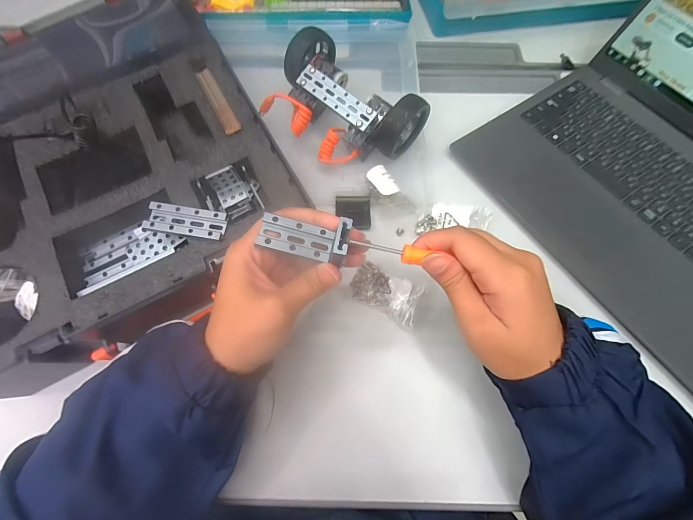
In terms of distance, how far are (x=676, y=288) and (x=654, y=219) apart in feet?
0.239

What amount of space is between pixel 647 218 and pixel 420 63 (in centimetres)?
32.0

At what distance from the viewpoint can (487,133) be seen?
1.213ft

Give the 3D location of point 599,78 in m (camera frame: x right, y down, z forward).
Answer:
(0.321, -0.231, 0.398)

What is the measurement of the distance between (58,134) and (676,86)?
0.649 metres

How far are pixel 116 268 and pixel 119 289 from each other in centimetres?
3.4

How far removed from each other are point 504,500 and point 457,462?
0.040m

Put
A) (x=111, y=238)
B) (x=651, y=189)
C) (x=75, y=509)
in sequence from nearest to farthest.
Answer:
1. (x=75, y=509)
2. (x=111, y=238)
3. (x=651, y=189)

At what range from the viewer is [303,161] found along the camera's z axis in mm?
370

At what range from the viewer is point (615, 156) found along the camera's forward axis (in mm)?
352

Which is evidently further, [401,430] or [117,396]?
[401,430]

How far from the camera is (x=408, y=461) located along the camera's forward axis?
0.844 ft

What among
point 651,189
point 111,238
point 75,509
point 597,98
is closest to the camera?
point 75,509

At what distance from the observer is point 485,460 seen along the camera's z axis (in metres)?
0.256

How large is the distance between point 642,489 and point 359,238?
22.1 cm

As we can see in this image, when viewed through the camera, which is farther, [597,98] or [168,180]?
[597,98]

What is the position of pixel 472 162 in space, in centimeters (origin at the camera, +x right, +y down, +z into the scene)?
(14.5, -11.2, 36.1)

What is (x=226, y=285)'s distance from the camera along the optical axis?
20.2cm

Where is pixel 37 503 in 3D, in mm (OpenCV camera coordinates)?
(-183, 144, 186)

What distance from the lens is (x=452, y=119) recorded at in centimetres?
37.8

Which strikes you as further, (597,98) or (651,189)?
(597,98)

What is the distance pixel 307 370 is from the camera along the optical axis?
280mm

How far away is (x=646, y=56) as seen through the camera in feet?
1.208
